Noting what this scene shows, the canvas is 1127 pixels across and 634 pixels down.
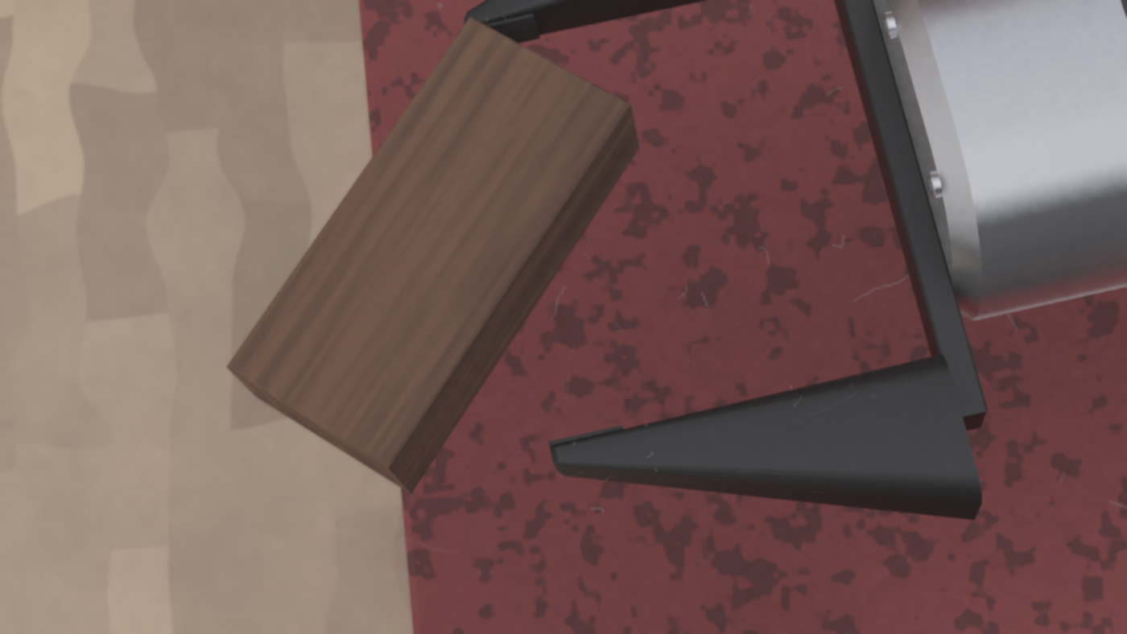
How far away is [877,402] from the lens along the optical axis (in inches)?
14.07

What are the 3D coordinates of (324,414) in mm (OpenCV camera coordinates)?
(-46, 19, 369)

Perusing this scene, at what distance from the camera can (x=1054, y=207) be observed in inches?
13.91

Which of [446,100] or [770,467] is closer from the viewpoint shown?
[770,467]

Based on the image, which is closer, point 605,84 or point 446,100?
point 446,100

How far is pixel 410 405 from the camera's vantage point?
0.367 metres

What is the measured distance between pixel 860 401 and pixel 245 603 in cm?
86.4

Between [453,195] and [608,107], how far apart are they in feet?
0.117

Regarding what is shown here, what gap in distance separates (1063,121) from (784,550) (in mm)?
170

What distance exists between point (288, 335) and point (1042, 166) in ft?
0.483

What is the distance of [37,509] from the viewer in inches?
46.51

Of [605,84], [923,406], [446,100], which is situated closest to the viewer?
[923,406]

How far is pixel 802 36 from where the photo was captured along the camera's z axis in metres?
0.516

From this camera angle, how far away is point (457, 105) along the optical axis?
385mm

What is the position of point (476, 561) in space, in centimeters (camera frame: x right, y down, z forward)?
(-2.2, 6.2, 48.7)

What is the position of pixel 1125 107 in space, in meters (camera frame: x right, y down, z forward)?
(0.103, -0.039, 0.352)

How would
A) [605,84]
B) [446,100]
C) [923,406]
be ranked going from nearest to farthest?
[923,406] → [446,100] → [605,84]

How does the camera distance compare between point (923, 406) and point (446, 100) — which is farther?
point (446, 100)

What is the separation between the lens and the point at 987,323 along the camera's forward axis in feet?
1.639

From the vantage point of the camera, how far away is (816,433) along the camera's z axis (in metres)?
0.358

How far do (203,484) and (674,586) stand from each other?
0.743 m

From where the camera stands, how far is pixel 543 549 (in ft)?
1.601

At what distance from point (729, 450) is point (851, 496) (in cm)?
2.5
